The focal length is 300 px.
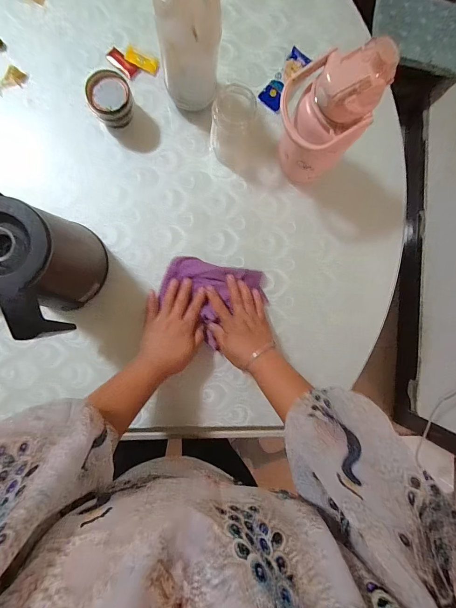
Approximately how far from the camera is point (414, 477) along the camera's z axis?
284 mm

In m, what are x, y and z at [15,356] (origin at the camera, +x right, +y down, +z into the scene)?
(-0.360, 0.089, 0.507)

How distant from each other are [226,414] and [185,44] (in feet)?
1.87

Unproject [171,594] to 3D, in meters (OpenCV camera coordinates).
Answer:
(-0.036, 0.185, 0.191)

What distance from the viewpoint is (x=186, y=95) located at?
18.45 inches

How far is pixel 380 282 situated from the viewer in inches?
22.29

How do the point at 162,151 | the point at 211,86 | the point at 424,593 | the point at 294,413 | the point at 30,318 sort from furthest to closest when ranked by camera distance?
the point at 162,151, the point at 211,86, the point at 294,413, the point at 30,318, the point at 424,593

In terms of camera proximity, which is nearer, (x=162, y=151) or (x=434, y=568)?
(x=434, y=568)

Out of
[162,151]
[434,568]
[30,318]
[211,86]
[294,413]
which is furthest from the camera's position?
[162,151]

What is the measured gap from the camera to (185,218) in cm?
53.4

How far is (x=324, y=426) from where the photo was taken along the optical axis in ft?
1.18

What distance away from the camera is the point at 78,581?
0.601ft

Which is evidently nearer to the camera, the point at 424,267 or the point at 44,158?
the point at 44,158

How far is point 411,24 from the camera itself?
1070mm

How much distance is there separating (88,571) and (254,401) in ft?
1.24

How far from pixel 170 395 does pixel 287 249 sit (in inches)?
13.36

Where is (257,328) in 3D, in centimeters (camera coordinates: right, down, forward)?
(5.0, 4.2, 50.6)

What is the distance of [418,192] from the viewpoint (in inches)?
50.50

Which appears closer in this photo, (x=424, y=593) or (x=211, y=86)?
(x=424, y=593)

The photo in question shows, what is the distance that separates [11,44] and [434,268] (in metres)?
1.41

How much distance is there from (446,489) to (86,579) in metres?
1.70

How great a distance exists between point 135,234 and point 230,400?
34.1cm

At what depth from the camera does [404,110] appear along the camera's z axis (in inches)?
51.47
